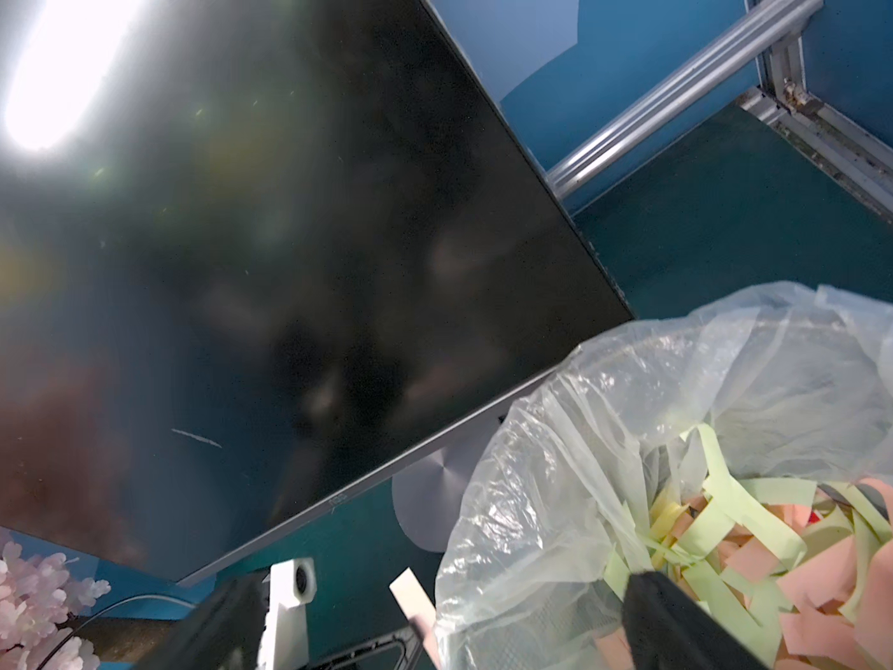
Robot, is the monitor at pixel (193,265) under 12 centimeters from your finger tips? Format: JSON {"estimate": false}
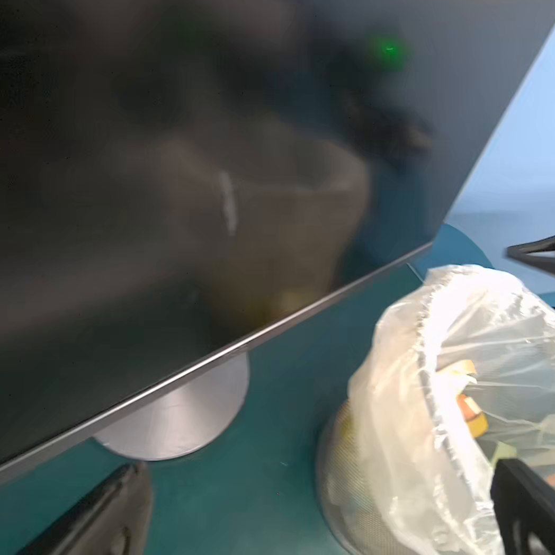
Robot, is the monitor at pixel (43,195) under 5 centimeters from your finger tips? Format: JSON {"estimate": false}
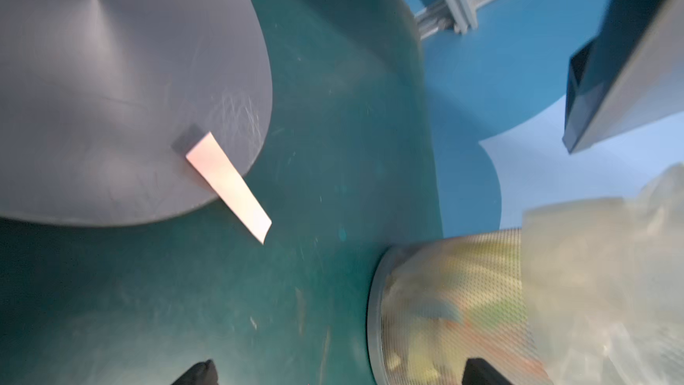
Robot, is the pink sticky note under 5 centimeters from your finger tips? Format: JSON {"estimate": false}
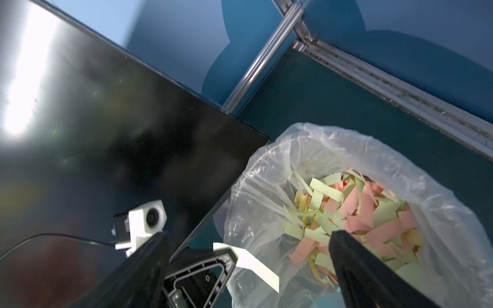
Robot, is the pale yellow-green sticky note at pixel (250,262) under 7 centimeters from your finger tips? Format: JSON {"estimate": false}
